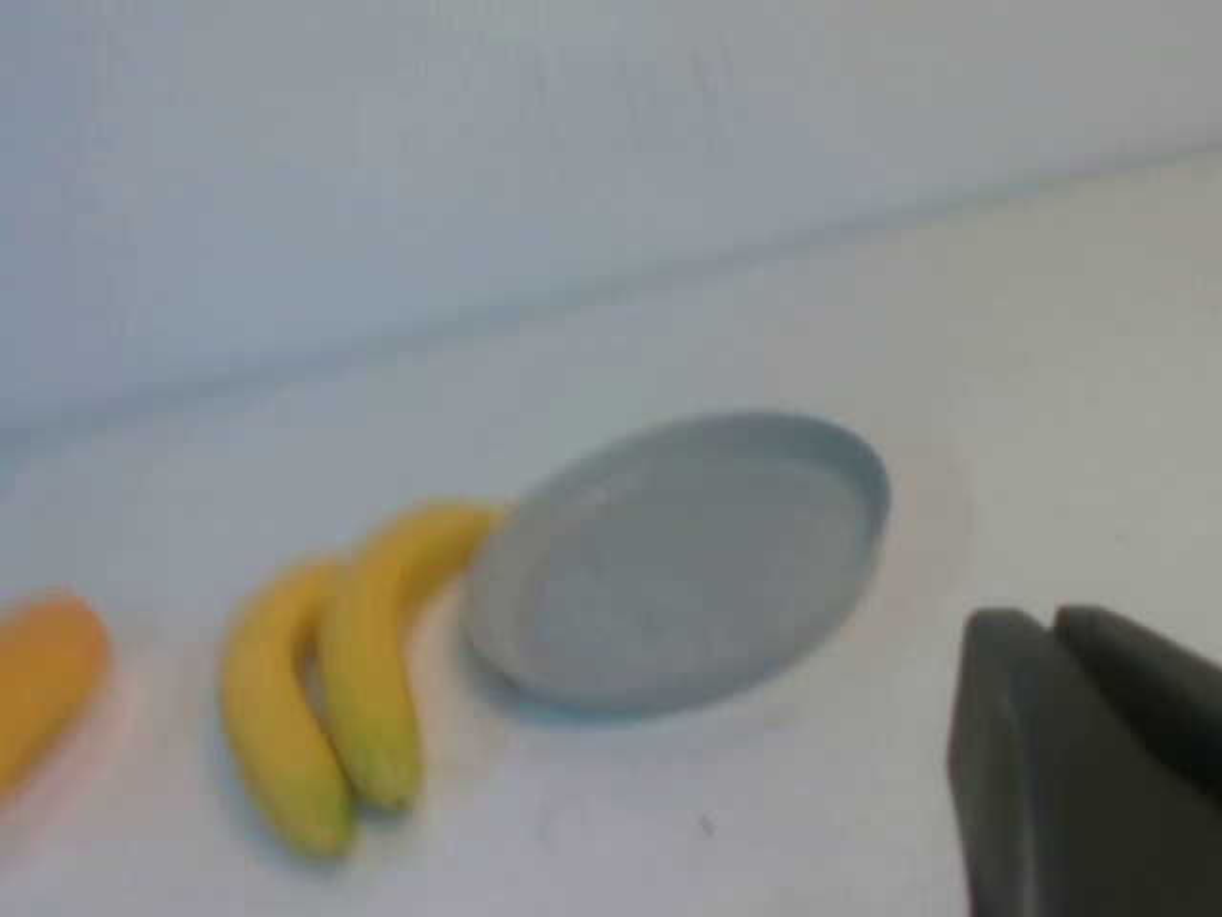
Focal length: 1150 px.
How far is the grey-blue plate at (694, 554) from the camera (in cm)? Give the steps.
Actual size ≈ 15.5 cm
Edges: (471, 643), (889, 486)
Size in pixels = √((889 - 471)² + (643 - 486)²) = 447 px
Distance = focal length · actual size / size in pixels = 1150 · 15.5 / 447 = 39.9 cm
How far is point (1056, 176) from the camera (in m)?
0.628
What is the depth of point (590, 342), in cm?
59.9
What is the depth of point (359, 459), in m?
0.558
